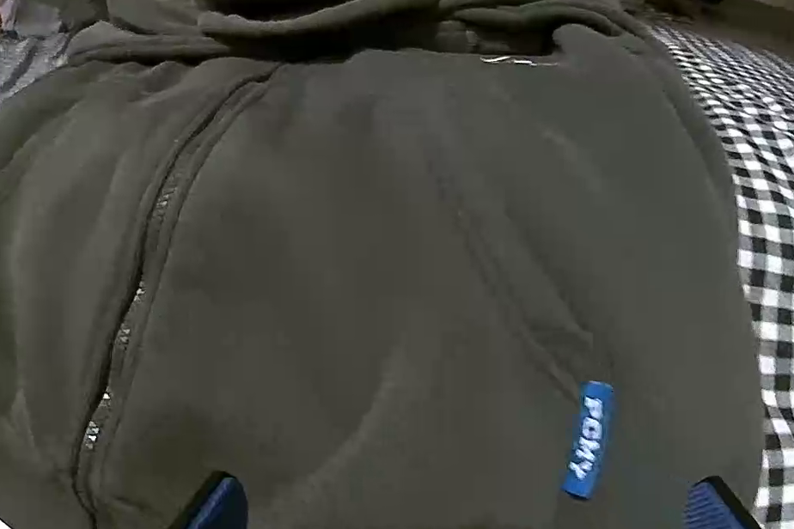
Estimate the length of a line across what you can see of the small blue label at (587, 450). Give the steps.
True size ≈ 3.9 cm
Opposite edges: (578, 499), (601, 382)
Size in the image = √((601 - 578)² + (499 - 382)²) = 119 px
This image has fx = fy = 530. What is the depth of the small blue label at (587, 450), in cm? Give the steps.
Depth = focal length × true size / size in the image = 530 × 3.9 / 119 = 17.4 cm
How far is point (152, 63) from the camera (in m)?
0.268
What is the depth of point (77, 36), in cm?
26.5
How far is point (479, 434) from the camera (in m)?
0.170
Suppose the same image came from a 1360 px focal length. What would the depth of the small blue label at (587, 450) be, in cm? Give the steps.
Depth = focal length × true size / size in the image = 1360 × 3.9 / 119 = 44.6 cm
